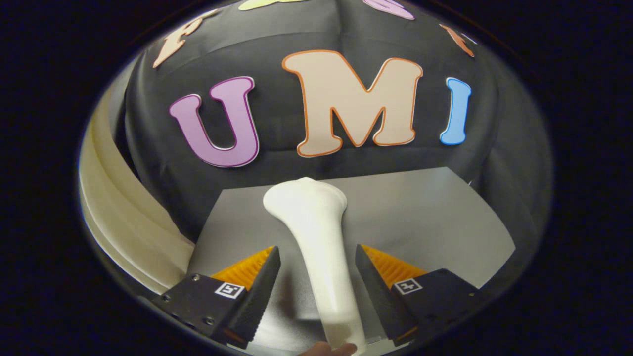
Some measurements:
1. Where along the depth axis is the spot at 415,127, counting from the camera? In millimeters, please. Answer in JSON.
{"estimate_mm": 388}
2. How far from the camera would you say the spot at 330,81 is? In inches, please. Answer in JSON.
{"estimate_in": 11.8}
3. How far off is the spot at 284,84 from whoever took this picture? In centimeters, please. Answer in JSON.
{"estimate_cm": 29.6}
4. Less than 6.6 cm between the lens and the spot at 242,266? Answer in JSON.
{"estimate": false}
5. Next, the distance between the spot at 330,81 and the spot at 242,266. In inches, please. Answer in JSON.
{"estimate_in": 16.0}
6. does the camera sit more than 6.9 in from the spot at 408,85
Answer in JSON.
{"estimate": true}
